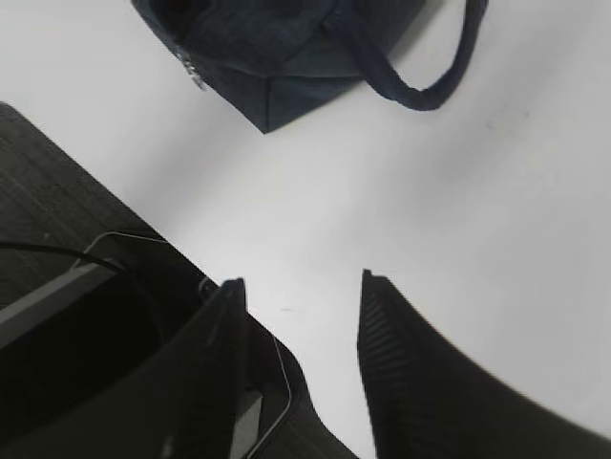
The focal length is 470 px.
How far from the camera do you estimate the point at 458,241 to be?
0.375 meters

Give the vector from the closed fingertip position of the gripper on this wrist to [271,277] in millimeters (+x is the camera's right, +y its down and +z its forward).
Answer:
(-28, 28, 260)

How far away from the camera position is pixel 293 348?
374 millimetres

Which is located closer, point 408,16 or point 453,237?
point 408,16

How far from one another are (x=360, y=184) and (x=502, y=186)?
11.3cm

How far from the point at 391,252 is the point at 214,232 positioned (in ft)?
0.481

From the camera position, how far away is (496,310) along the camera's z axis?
0.367 meters

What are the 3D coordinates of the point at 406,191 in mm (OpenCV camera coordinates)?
(80, -17, 382)

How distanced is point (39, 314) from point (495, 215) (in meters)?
0.697

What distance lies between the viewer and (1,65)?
417mm

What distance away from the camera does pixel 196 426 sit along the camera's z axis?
6.8cm

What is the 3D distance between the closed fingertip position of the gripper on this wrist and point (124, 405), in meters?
0.060

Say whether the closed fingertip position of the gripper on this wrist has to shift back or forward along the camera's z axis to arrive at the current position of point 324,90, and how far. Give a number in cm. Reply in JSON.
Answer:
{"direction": "forward", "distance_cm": 23.0}

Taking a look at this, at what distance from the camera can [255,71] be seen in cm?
25.7

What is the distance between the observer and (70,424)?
63 millimetres

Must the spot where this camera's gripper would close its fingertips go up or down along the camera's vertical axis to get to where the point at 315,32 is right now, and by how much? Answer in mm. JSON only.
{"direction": "up", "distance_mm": 111}

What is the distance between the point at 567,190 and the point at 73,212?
1.120m

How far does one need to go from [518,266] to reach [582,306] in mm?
55

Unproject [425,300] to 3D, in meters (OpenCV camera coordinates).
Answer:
(0.093, 0.070, 0.371)

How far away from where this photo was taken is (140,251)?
3.733ft

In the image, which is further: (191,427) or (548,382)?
(548,382)

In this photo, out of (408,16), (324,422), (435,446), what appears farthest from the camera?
(324,422)

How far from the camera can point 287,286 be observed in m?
0.380

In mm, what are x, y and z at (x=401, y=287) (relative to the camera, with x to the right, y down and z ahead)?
(75, 60, 374)

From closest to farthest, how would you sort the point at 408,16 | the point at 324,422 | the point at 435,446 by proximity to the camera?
the point at 435,446, the point at 408,16, the point at 324,422

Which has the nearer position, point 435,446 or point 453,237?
point 435,446

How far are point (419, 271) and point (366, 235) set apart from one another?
5.1cm
